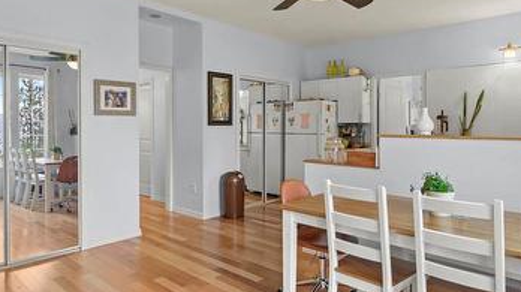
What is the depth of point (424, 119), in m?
2.756
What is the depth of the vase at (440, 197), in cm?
199.5
